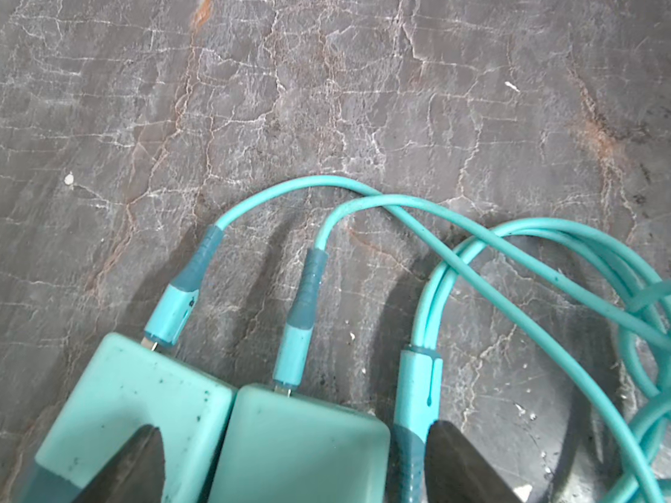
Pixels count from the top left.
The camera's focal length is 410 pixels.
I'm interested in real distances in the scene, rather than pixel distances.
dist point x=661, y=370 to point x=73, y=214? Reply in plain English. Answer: Approximately 193 mm.
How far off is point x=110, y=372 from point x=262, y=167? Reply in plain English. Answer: About 81 mm, straight-line.
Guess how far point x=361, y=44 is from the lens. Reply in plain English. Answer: 167 mm or so.
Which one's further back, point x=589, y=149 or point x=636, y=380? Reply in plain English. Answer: I'd go with point x=589, y=149.
